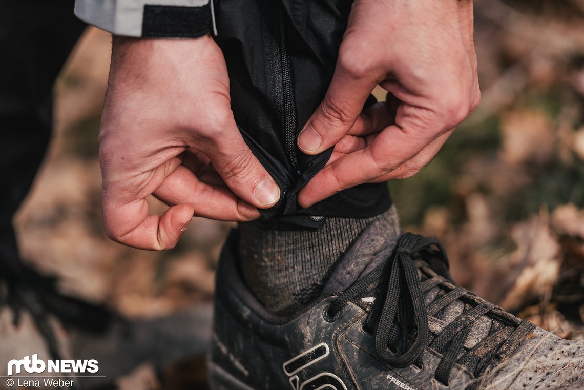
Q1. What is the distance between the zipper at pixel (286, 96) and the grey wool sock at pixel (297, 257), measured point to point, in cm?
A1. about 12.1 centimetres

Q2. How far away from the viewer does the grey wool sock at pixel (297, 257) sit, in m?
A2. about 0.551 metres

